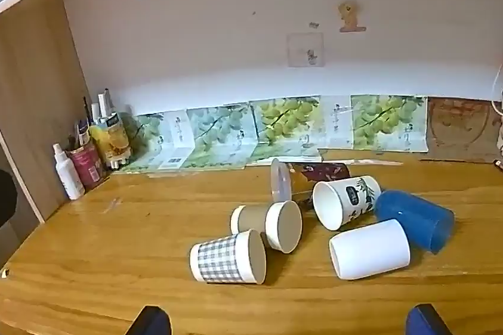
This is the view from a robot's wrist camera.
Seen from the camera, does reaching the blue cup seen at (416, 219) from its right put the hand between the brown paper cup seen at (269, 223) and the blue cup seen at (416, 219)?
no
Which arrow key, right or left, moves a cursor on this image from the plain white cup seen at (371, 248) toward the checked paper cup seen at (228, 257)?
left
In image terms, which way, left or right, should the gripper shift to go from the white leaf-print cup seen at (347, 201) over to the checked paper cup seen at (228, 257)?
left
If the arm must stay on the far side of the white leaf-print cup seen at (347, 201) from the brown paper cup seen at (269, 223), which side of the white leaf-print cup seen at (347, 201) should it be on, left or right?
right
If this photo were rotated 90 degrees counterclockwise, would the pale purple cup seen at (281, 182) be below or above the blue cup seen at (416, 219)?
below
